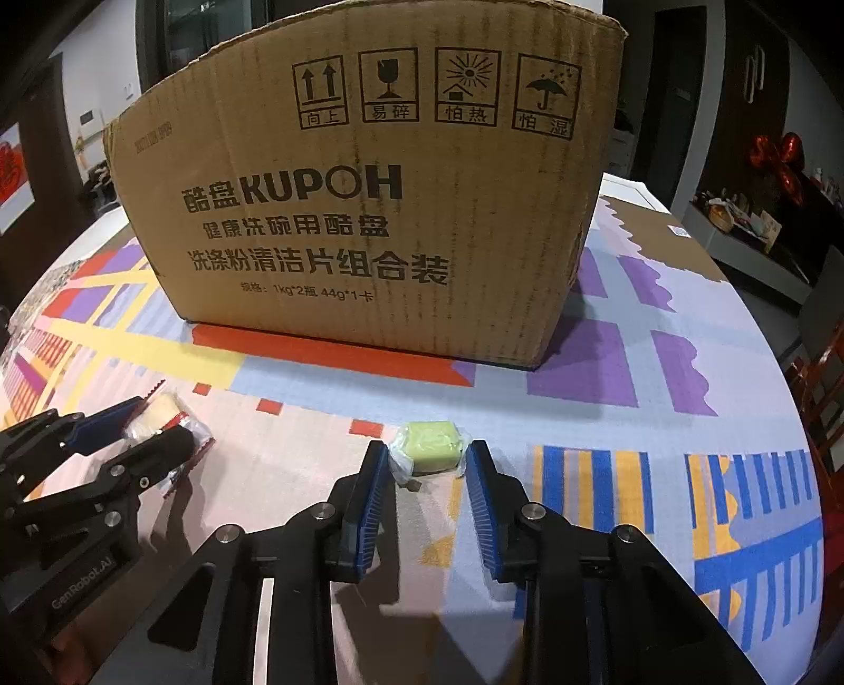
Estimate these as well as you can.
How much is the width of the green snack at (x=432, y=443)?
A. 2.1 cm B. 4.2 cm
A. 2.1 cm

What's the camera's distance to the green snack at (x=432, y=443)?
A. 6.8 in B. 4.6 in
B. 4.6 in

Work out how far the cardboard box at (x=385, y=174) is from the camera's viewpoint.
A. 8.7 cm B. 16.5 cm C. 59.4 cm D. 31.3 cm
A. 8.7 cm

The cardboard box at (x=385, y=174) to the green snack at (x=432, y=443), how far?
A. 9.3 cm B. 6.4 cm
A. 9.3 cm

